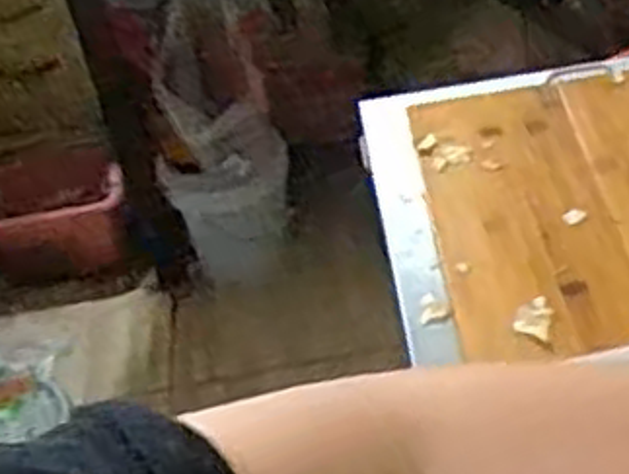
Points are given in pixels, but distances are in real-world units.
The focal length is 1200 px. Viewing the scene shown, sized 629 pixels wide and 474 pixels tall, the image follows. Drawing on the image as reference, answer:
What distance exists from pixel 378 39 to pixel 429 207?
102.1cm

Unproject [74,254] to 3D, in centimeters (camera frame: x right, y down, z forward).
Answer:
(-42.6, 2.9, 221.5)

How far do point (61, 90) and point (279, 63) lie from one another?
0.385m

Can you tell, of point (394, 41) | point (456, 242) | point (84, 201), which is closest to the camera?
point (456, 242)

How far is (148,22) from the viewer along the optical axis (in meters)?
1.940

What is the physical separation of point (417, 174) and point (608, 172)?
0.158 m

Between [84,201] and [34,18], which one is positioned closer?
[34,18]

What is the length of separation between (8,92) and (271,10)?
0.477 m

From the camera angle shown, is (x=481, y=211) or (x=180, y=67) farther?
(x=180, y=67)

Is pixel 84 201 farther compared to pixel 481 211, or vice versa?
pixel 84 201

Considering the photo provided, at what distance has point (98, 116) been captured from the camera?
6.839 feet

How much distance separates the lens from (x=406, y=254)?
944 millimetres

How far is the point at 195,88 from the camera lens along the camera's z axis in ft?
6.535

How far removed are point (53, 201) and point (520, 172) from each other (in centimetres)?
135.7

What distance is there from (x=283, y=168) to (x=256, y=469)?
1.679 metres

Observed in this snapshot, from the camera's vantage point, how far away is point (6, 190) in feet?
7.082

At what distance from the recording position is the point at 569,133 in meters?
1.005

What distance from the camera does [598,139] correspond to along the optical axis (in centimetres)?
98.6

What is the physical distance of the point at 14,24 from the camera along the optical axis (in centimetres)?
197.1

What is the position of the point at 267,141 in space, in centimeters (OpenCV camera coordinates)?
(-7.6, -15.7, 197.8)

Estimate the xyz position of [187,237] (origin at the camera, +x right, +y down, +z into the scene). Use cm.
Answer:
(-21.7, -0.1, 211.3)

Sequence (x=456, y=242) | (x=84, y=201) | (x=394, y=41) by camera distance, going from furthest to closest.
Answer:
(x=84, y=201)
(x=394, y=41)
(x=456, y=242)

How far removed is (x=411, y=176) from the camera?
99.7 cm
